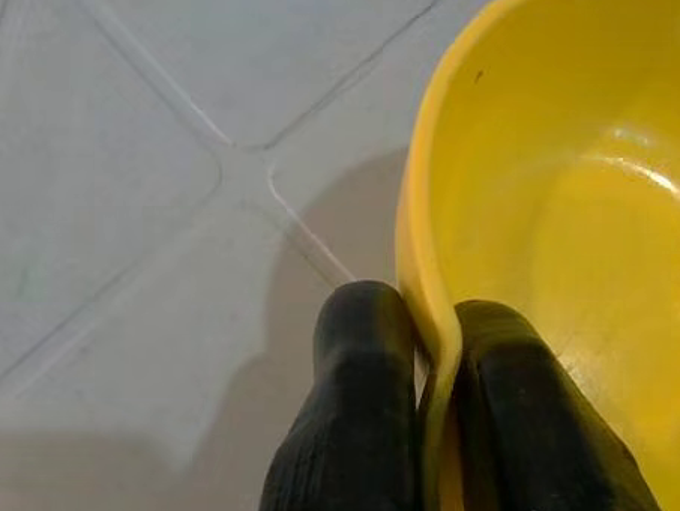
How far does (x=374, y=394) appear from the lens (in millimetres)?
66

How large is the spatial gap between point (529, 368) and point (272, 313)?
84mm

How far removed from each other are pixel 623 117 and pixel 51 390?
145 mm

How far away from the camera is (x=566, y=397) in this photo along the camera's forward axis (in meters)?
0.067

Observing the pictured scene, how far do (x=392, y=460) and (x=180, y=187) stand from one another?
11.6 centimetres

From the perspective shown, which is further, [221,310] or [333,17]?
[333,17]

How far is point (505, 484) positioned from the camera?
59 millimetres

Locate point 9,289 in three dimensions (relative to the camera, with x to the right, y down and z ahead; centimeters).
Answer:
(-7.5, 0.8, 14.4)

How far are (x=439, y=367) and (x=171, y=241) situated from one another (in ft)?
0.305

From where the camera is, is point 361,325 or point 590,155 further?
point 590,155

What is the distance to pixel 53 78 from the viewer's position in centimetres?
17.2

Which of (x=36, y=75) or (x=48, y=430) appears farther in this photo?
(x=36, y=75)

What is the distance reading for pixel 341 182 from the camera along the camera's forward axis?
16.1 cm

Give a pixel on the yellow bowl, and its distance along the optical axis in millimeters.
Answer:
(637,247), 144 millimeters

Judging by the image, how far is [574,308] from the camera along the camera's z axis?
0.138 metres

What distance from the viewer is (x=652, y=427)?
0.434 ft

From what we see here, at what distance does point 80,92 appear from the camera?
0.171 m

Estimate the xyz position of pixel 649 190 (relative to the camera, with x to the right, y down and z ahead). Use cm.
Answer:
(7.8, -1.6, 14.9)
